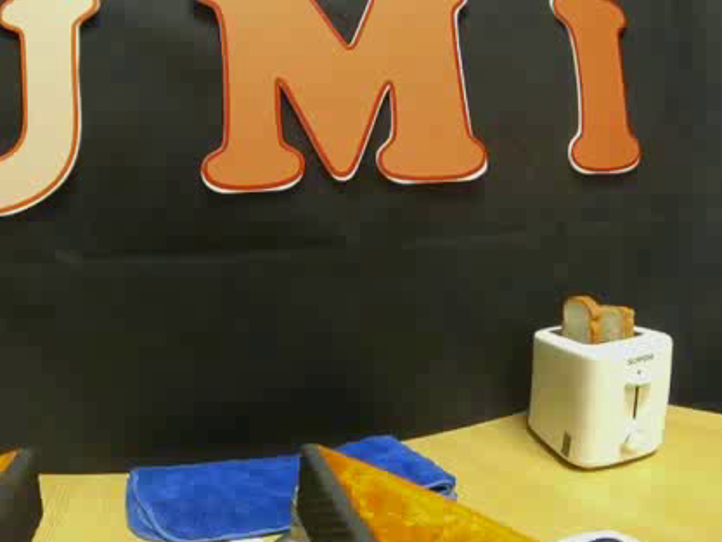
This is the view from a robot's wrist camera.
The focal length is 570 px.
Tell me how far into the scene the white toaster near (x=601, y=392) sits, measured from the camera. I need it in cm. 56.8 cm
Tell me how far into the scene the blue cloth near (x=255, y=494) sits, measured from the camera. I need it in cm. 54.4 cm
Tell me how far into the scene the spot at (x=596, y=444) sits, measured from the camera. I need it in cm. 57.0 cm
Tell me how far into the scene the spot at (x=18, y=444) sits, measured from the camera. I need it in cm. 53.3 cm
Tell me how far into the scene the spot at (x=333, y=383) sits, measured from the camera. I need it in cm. 66.2 cm
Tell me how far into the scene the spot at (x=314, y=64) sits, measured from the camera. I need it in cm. 60.0 cm
